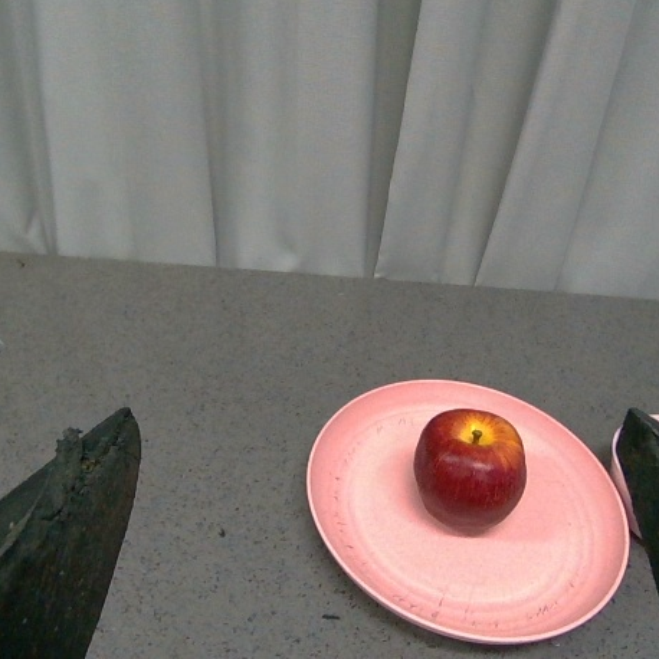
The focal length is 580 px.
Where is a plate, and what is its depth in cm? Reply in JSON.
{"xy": [533, 579], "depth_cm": 38.3}
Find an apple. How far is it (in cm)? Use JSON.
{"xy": [469, 456], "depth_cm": 37.8}
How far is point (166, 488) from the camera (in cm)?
43.8
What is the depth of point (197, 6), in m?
0.58
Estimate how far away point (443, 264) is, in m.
0.72
